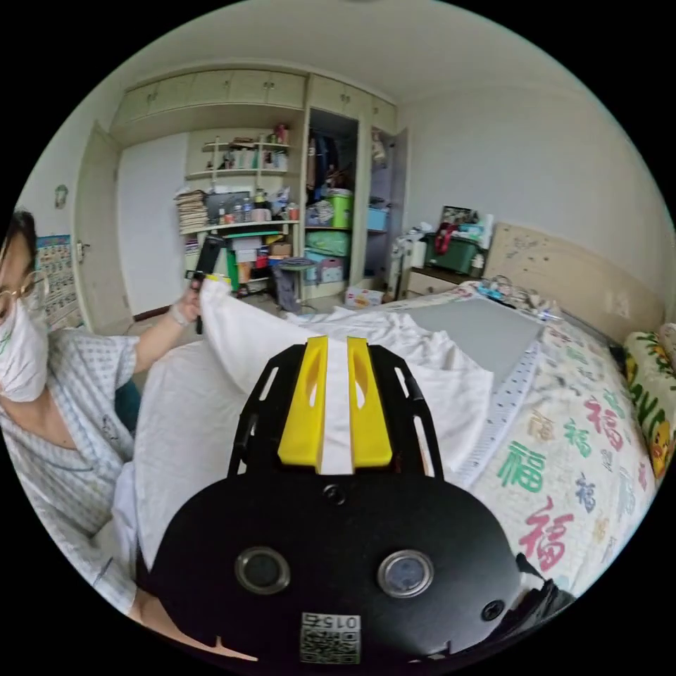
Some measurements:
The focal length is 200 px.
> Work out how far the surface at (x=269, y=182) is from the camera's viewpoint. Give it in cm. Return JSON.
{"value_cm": 216.0}
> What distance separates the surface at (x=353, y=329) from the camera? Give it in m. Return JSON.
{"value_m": 0.628}
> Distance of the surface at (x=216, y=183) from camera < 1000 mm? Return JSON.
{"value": false}
